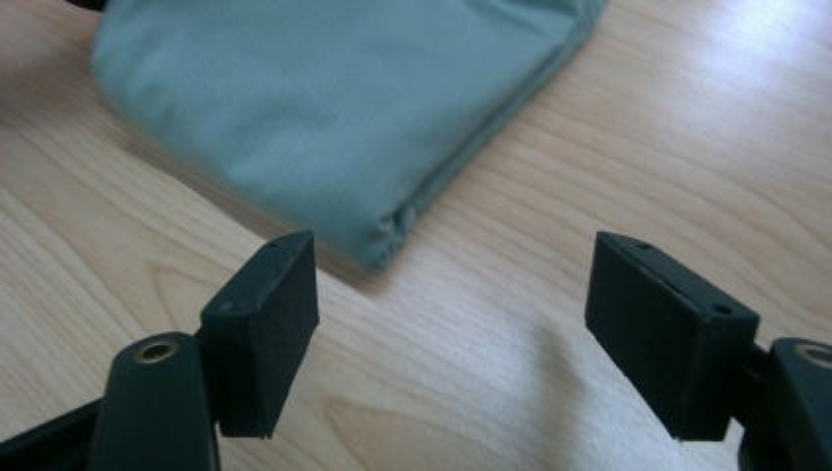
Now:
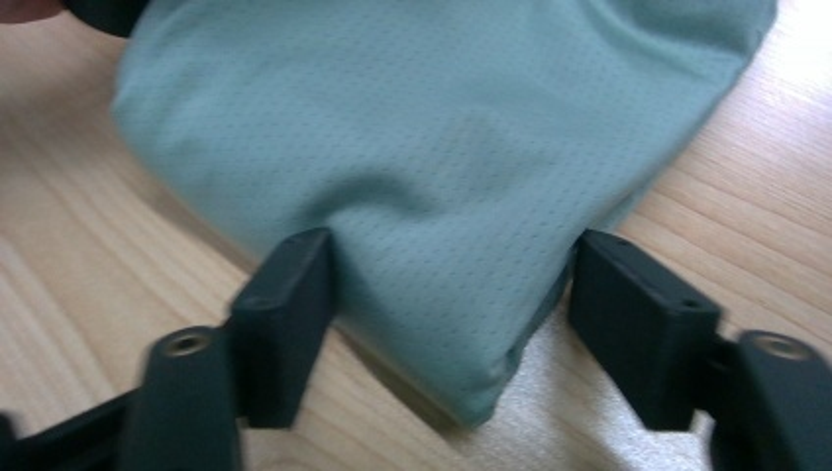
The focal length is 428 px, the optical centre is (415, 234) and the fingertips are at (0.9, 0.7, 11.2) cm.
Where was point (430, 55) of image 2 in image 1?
[336, 23]
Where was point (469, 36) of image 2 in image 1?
[367, 9]
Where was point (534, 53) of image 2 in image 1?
[418, 17]
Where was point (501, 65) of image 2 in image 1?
[392, 29]
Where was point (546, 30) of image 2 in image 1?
[427, 3]
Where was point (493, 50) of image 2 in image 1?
[386, 18]
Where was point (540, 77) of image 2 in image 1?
[419, 33]
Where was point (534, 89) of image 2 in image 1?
[417, 45]
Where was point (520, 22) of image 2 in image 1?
out of view
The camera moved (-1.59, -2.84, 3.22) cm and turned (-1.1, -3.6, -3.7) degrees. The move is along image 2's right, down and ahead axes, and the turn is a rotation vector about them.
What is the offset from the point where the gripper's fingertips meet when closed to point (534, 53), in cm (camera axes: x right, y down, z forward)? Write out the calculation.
Match in image 1: (418, 17)
Lens distortion: small
Corrected for the turn = (418, 17) rotated by (1.1, 3.6, 3.7) degrees = (460, 7)
Parallax in x = 460 - 534 = -74 px
Pixels from centre = 460 - 415 = 45 px
Depth = (focal length * move right - pixels from centre * move ahead) / parallax = (428 * (-1.59) - 45 * 3.22) / (-74) = (-680.52 - 144.9) / (-74) = -825.42 / (-74) = 11.2 cm
Right of the camera = (x - centre x) * depth / focal length = (534 - 415) * 11.2 / 428 = 3.1 cm
Down from the camera = (y - centre y) * depth / focal length = (53 - 234) * 11.2 / 428 = -4.7 cm
Offset = (right, down, depth) - fingertips = (3.1, -4.7, 11.2) - (0.9, 0.7, 11.2) = (2.2, -5.4, 0.0) cm
Between the fingers? no
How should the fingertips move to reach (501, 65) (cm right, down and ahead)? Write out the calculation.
Match in image 1: (392, 29)
Lens distortion: small
Corrected for the turn = (392, 29) rotated by (1.1, 3.6, 3.7) degrees = (432, 19)
Parallax in x = 432 - 501 = -69 px
Pixels from centre = 432 - 415 = 17 px
Depth = (focal length * move right - pixels from centre * move ahead) / parallax = (428 * (-1.59) - 17 * 3.22) / (-69) = (-680.52 - 54.74) / (-69) = -735.26 / (-69) = 10.7 cm
Right of the camera = (x - centre x) * depth / focal length = (501 - 415) * 10.7 / 428 = 2.1 cm
Down from the camera = (y - centre y) * depth / focal length = (65 - 234) * 10.7 / 428 = -4.2 cm
Offset = (right, down, depth) - fingertips = (2.1, -4.2, 10.7) - (0.9, 0.7, 11.2) = (1.2, -4.9, -0.5) cm
Between the fingers? no
